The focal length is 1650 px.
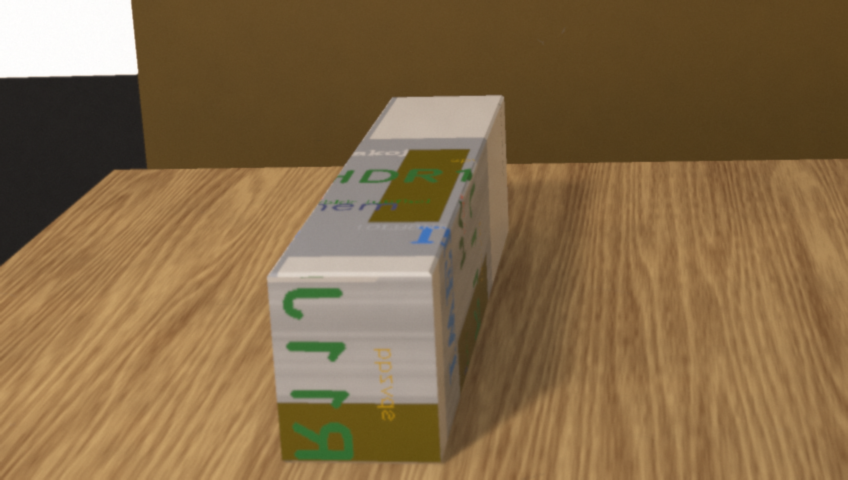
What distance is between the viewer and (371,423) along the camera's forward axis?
38.1 cm

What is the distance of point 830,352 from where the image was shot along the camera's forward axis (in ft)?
1.435

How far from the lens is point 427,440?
1.248 feet

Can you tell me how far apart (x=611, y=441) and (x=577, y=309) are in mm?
93

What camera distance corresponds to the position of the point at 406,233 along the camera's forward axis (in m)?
0.398

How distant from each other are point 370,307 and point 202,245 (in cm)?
19.6

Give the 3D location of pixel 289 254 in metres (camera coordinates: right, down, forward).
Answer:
(-0.031, 0.003, 0.386)

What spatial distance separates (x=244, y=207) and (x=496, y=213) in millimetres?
123

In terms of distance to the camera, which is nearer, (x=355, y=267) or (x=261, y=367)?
(x=355, y=267)

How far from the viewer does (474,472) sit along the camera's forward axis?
1.239ft

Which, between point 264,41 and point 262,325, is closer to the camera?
point 262,325

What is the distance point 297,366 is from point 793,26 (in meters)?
0.381

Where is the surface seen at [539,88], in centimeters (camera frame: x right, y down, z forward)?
(5.0, -6.5, 71.3)

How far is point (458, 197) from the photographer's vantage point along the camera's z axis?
1.398 ft

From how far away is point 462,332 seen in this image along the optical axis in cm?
42.4

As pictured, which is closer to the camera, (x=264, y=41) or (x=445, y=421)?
(x=445, y=421)

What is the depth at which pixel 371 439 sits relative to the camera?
38.2cm
